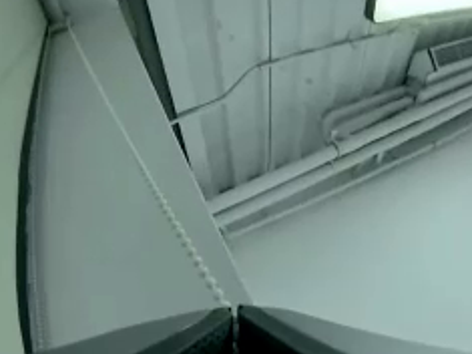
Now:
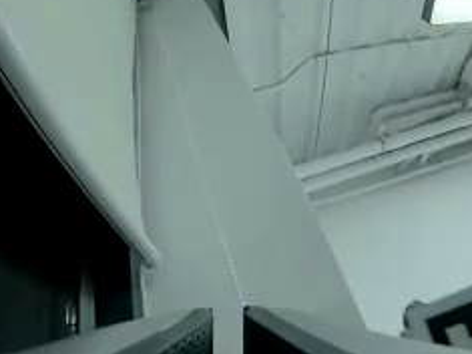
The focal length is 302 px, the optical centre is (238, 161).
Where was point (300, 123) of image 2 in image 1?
[250, 136]
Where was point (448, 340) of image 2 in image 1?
on the gripper
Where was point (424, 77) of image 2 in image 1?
[372, 76]
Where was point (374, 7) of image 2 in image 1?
[315, 8]
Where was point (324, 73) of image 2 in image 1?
[269, 82]
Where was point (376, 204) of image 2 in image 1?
[337, 209]
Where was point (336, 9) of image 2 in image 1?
[275, 14]
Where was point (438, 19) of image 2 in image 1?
[381, 15]
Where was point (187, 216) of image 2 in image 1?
[86, 305]
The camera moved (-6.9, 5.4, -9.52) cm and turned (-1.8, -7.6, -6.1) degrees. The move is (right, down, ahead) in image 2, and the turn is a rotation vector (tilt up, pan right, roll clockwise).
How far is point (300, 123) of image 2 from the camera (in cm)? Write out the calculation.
Same point in image 1: (250, 136)
Lens distortion: small
Corrected for the turn = (250, 136) rotated by (1.8, 7.6, 6.1) degrees = (294, 130)
Parallax in y = 130 - 123 = 7 px, too small to triangulate
Depth by eye ≈ 213.7 cm
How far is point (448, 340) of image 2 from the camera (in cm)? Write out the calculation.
Same point in image 1: it moves with the camera, so can't triangulate
Depth by eye ≈ 11.7 cm
